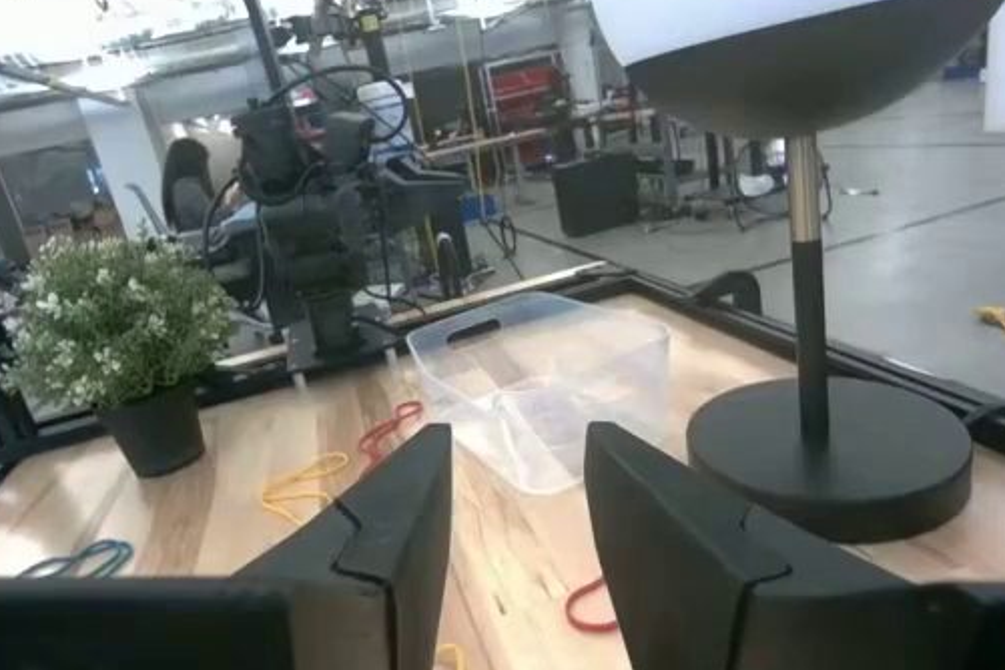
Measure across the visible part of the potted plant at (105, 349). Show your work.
Real span ~ 15.4 cm
Edge pixels: (8, 328), (202, 370)
Span in pixels = sqrt((202 - 8)**2 + (370 - 328)**2) = 198 px
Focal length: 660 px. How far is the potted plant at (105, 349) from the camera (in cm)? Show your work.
Depth = focal length * real span / span in pixels = 660 * 15.4 / 198 = 51.3 cm
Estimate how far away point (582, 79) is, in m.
4.501
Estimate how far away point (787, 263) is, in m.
3.427
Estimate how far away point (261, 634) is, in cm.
3.6
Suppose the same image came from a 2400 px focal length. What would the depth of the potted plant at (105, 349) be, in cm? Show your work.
Depth = focal length * real span / span in pixels = 2400 * 15.4 / 198 = 186.7 cm
